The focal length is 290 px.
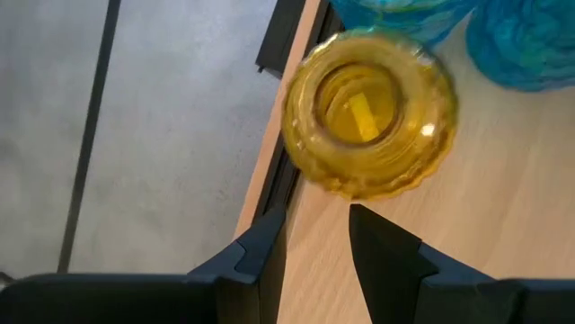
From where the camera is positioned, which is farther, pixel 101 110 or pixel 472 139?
pixel 101 110

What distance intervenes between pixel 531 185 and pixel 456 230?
0.042 m

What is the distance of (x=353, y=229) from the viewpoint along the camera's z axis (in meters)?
0.100

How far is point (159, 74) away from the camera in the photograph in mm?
1231

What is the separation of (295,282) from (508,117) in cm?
15.3

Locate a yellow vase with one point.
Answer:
(368, 113)

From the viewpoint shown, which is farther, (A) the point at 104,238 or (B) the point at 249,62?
(A) the point at 104,238

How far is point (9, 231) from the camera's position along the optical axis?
1.580m

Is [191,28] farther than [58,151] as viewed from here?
No

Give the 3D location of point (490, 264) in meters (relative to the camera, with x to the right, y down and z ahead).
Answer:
(0.107, 0.053, 0.154)

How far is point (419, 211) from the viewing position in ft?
0.535

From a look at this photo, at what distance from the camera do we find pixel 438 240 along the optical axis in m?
0.161

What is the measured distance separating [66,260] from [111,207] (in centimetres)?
43.0

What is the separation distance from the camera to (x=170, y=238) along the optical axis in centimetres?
127.3

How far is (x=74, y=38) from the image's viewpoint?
1.352m

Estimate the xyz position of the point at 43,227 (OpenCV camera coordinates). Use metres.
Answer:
(-1.285, 0.324, 1.500)

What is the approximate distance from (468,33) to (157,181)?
4.325 ft

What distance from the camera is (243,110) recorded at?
1133 millimetres
